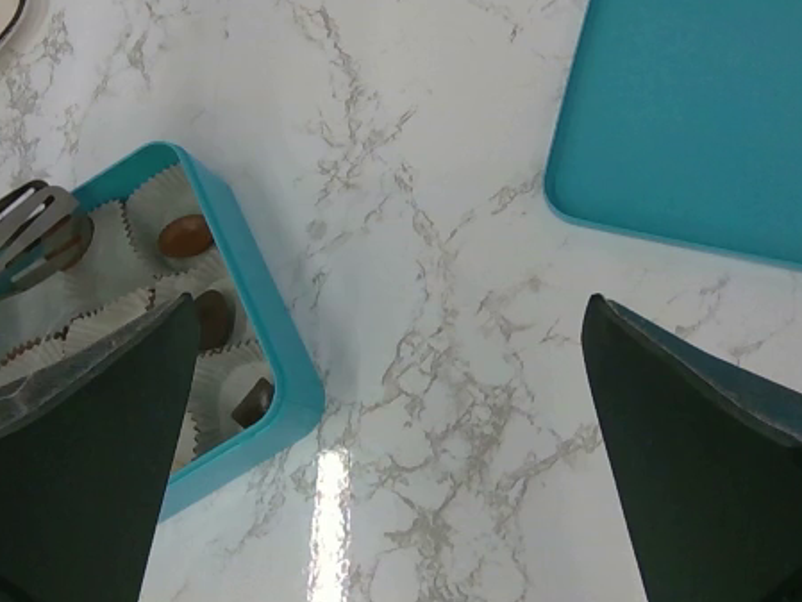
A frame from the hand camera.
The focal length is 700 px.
the teal box near (293, 415) horizontal side vs hand: left
forward distance from the fingertips along the approach axis to the teal box near (293, 415) (centimetres): 7.2
forward end effector travel left to the chocolate near (186, 236) (centimetres): 18.8
end effector lateral offset to the chocolate near (186, 236) (centimetres; count right as positive): -12.4
